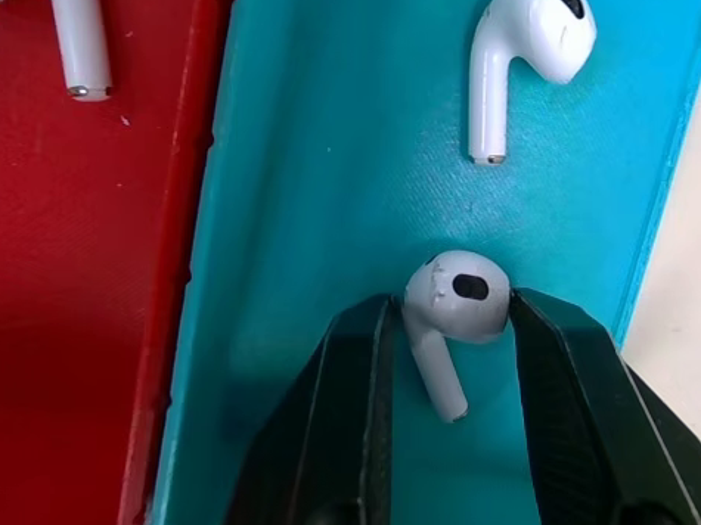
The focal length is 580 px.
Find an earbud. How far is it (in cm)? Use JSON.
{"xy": [453, 304], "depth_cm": 9.2}
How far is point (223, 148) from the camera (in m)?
0.077
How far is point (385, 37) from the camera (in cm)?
10.2
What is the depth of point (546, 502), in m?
0.074
